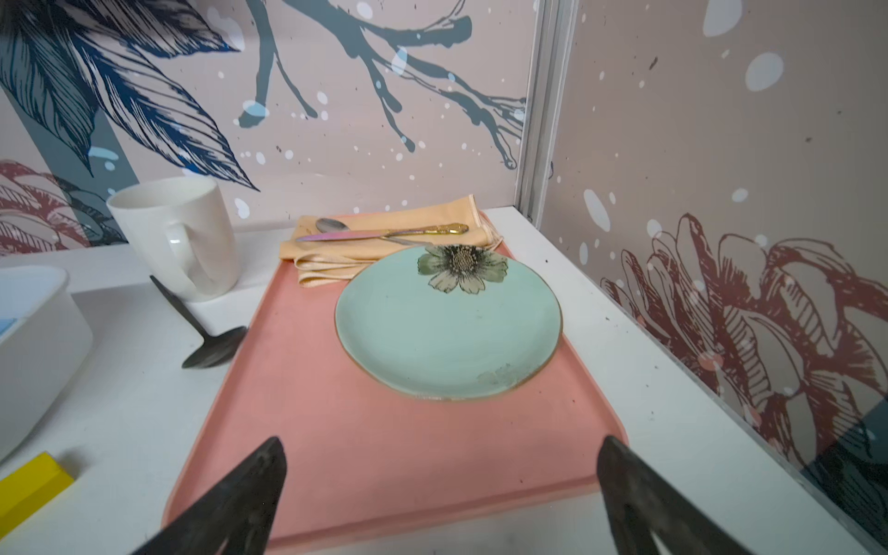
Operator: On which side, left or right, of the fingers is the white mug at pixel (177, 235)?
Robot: left
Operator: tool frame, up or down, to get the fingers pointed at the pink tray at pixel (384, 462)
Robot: down
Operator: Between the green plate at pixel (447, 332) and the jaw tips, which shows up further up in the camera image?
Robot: the green plate at pixel (447, 332)
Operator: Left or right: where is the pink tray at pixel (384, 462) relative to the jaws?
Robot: left
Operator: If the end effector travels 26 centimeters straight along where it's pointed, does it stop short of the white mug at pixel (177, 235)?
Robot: no
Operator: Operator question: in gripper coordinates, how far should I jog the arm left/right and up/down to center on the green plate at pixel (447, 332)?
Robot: right by 0.3 centimeters and down by 7.8 centimeters
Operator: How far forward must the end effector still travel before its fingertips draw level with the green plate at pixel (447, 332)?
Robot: ~16.3 centimeters
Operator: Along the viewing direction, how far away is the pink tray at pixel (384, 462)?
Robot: ~19.5 centimeters
